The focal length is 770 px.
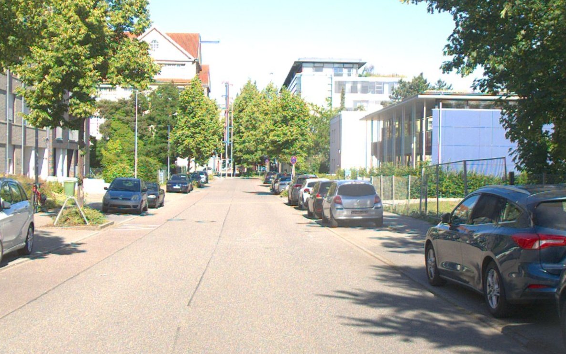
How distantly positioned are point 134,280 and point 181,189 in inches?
1965

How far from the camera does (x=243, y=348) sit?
7.01 meters

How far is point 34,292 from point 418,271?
6433mm

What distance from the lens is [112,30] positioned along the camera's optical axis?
24639 mm

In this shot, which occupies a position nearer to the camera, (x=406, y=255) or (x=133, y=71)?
(x=406, y=255)

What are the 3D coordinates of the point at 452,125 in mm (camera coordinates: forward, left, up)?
(55869, -12190, 3556)

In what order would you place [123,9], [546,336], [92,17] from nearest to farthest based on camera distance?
[546,336]
[92,17]
[123,9]

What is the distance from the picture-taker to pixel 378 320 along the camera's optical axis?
28.7 ft

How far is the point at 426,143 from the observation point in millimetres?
57695

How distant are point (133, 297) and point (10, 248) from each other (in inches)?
204

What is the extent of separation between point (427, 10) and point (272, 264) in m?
7.31

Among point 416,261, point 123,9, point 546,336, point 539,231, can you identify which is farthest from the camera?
point 123,9

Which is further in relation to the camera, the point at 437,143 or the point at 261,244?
the point at 437,143

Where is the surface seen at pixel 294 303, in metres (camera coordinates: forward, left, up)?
(9.87, -0.15, -1.54)

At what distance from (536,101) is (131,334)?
11.5m

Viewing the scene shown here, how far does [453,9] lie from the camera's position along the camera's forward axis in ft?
59.4

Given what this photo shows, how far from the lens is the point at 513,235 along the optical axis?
8.70 meters

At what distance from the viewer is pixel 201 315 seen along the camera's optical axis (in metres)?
8.94

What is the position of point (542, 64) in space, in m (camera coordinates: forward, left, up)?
(15.52, -5.17, 2.13)

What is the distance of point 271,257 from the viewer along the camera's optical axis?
15.6 metres

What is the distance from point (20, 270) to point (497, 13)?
11663mm

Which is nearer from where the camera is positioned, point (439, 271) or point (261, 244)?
point (439, 271)

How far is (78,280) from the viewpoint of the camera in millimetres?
12105
